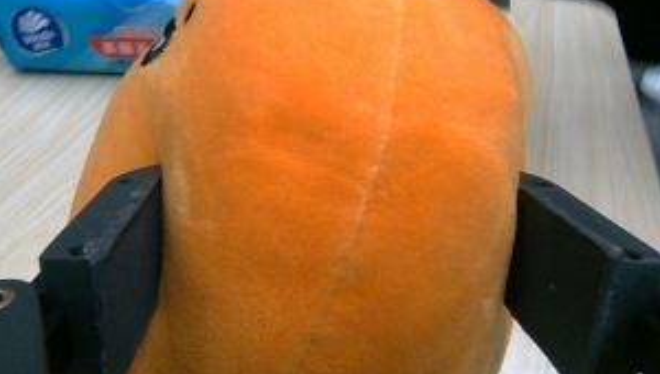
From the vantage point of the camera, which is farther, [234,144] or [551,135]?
[551,135]

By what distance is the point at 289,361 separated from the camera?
7.0 cm

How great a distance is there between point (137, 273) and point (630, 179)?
9.39 inches

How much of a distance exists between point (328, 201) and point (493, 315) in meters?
0.04

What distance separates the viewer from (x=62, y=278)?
5.9 centimetres

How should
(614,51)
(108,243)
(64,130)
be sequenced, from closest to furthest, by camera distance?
1. (108,243)
2. (64,130)
3. (614,51)

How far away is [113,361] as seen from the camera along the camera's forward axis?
0.07m

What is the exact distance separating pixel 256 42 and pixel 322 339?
45 mm

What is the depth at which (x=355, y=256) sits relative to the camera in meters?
0.07

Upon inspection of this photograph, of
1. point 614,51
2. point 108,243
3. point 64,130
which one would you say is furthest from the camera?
point 614,51

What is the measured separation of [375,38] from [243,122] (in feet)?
0.08

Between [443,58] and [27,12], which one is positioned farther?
[27,12]

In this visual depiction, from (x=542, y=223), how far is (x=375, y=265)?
0.107 ft

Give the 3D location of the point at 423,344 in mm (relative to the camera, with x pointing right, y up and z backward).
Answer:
(14, -24, -74)

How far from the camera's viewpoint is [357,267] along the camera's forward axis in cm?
7.0

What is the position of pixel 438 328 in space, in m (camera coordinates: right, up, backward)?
(0.016, -0.021, -0.075)

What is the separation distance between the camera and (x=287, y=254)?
70mm

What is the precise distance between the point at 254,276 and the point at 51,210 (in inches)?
6.94

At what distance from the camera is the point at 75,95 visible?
26.5 cm

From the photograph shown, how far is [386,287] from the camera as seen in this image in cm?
7.1

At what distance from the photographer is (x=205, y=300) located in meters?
0.07

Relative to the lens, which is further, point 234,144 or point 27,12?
point 27,12

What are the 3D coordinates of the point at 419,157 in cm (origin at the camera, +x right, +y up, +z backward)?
(1.3, 0.4, -7.2)
